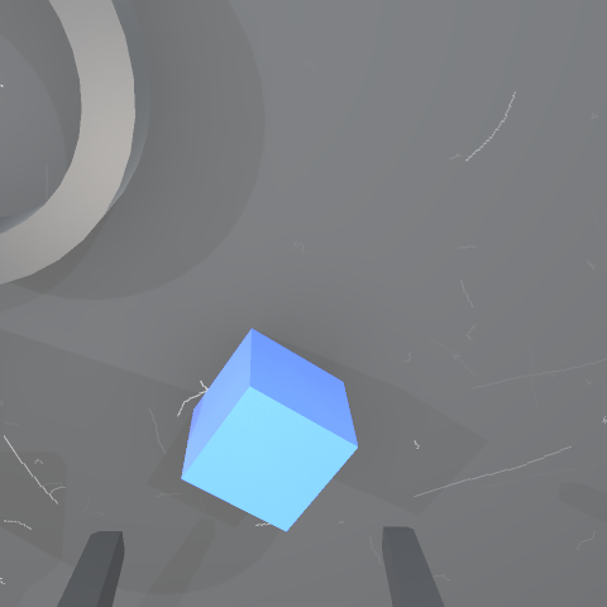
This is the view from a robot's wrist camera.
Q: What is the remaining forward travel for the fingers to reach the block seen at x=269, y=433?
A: 5.5 centimeters
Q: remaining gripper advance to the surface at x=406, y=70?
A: 9.2 centimeters
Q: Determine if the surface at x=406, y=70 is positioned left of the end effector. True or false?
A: false
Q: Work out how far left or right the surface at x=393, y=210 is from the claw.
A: right 4.0 centimeters
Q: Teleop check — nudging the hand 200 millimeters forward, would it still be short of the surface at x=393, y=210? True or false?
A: false
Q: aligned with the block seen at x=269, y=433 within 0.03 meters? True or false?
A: true
